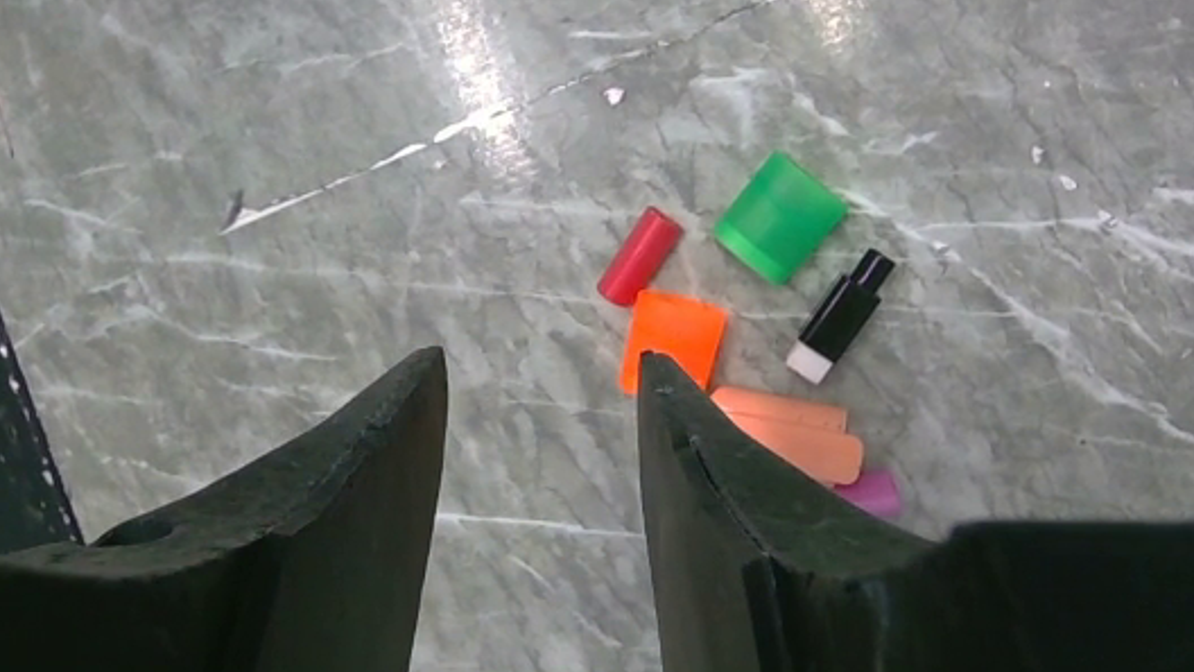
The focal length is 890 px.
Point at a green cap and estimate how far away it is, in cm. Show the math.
Position in the image: (785, 211)
Endpoints: (744, 263), (812, 179)
Apparent size = sqrt((812 - 744)**2 + (263 - 179)**2) = 108 px
Real size ~ 3.0 cm
Depth = focal length * real size / apparent size = 890 * 3.0 / 108 = 24.7 cm
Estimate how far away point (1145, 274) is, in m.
0.241
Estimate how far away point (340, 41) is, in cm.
29.4
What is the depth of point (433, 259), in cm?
29.4
